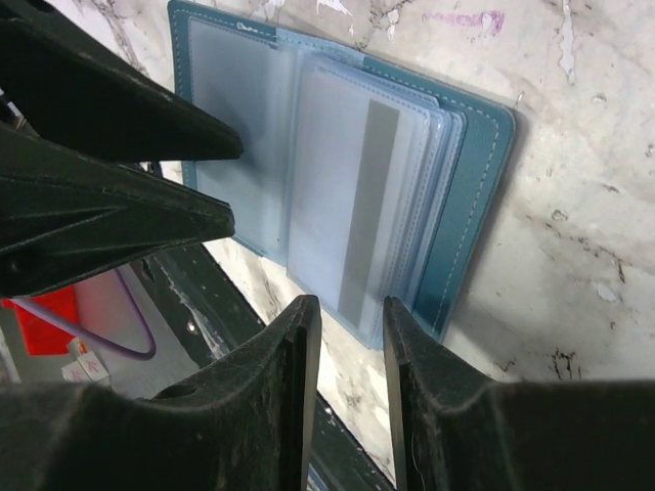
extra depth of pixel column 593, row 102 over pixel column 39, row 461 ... 0.068 metres
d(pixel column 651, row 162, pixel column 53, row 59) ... 0.180 metres
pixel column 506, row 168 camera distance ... 0.120 metres
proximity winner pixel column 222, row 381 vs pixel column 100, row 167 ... pixel column 222, row 381
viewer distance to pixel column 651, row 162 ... 0.094 metres
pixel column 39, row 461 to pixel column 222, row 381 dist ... 0.049 metres
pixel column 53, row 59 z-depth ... 0.155 metres
